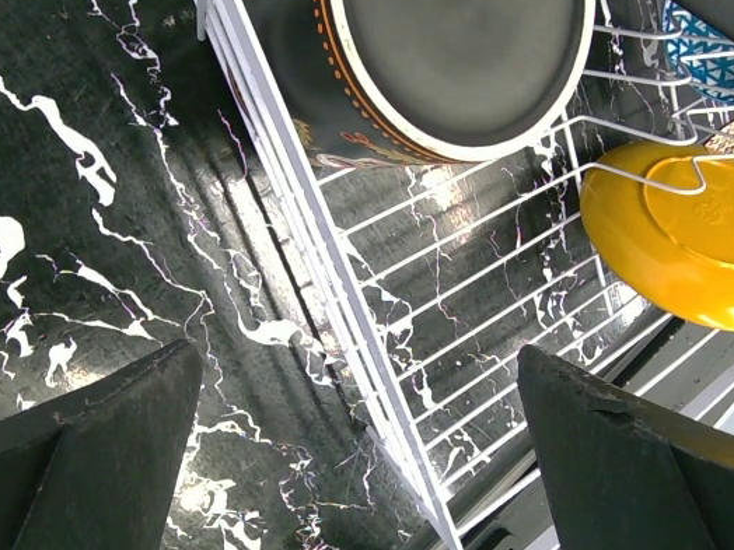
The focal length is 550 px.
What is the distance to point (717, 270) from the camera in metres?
0.301

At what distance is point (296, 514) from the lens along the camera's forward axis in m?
0.317

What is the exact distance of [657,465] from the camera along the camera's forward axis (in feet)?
0.267

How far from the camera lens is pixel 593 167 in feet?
1.198

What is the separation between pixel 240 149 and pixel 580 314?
276mm

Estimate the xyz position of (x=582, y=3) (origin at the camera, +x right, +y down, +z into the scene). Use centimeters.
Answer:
(7.3, -9.3, 18.7)

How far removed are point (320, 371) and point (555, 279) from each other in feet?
0.595

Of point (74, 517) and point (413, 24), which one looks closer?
point (74, 517)

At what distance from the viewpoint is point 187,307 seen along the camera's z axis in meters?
0.273

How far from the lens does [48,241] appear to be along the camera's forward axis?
0.792 ft

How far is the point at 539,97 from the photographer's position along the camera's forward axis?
18.5cm

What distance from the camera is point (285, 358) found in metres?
0.301

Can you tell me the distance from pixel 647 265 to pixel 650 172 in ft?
0.219

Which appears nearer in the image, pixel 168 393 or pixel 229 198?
pixel 168 393

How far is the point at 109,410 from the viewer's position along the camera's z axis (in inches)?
3.67

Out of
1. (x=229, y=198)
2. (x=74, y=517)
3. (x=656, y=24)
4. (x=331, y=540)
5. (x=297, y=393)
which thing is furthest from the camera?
(x=656, y=24)

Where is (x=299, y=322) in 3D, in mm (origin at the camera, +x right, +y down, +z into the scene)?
(-38, 27, 303)

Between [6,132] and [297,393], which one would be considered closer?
[6,132]

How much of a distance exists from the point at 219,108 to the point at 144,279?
0.091 meters

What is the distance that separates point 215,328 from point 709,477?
0.245 metres

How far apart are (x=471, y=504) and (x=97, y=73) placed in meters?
0.347

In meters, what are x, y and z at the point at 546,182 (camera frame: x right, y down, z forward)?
(0.123, -0.063, 0.375)

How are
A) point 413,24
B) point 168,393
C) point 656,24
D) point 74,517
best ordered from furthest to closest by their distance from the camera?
point 656,24, point 413,24, point 168,393, point 74,517
